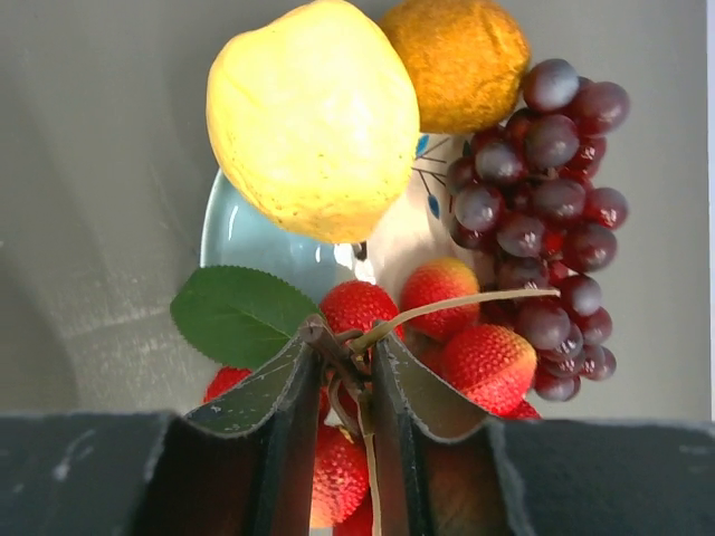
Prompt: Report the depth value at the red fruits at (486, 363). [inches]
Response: 6.8 inches, roughly.

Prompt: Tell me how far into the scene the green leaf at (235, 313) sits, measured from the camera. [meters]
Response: Its depth is about 0.177 meters.

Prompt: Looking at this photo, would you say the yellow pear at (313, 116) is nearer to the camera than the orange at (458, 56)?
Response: yes

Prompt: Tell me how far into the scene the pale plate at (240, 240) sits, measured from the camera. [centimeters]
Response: About 19.3 centimeters.

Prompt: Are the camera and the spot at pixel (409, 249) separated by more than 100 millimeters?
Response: yes

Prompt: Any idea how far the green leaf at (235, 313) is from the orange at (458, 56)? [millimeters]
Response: About 132 millimeters, straight-line.

